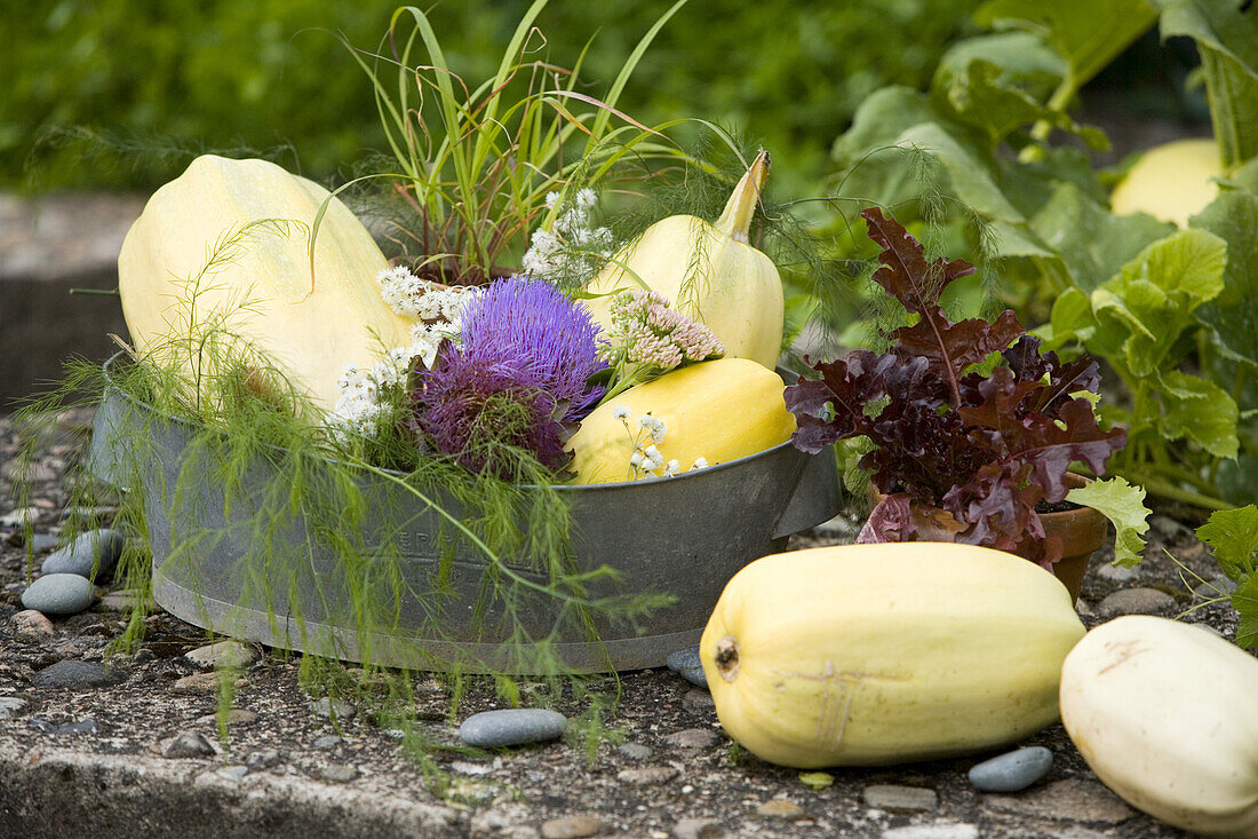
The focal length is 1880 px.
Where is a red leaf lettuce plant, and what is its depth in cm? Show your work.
Location: (957, 417)
Edges: (862, 213), (1133, 559)
Size in the image = sqrt((1133 - 862)**2 + (559 - 213)**2) = 439 px
Physical size ~ 31.2 cm
Distance = focal length * physical size / size in the image = 1880 * 31.2 / 439 = 133.6 cm
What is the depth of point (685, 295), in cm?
141.7
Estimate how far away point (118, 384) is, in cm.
135.2
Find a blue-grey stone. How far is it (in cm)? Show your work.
Location: (512, 727)
Edges: (460, 731), (566, 722)
Size in the image = sqrt((566 - 460)**2 + (731 - 722)**2) = 106 px
Physical size ~ 7.0 cm
Distance = focal length * physical size / size in the image = 1880 * 7.0 / 106 = 124.2 cm
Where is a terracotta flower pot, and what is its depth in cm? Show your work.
Location: (1071, 535)
Edges: (872, 484), (1098, 547)
Size in the image = sqrt((1098 - 872)**2 + (547 - 484)**2) = 235 px
Physical size ~ 16.7 cm
Distance = focal length * physical size / size in the image = 1880 * 16.7 / 235 = 133.6 cm
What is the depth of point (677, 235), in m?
1.461
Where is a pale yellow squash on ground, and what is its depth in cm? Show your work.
Location: (889, 651)
Edges: (703, 666), (1081, 636)
Size in the image = sqrt((1081 - 703)**2 + (666 - 636)**2) = 379 px
Physical size ~ 23.6 cm
Distance = focal length * physical size / size in the image = 1880 * 23.6 / 379 = 117.1 cm
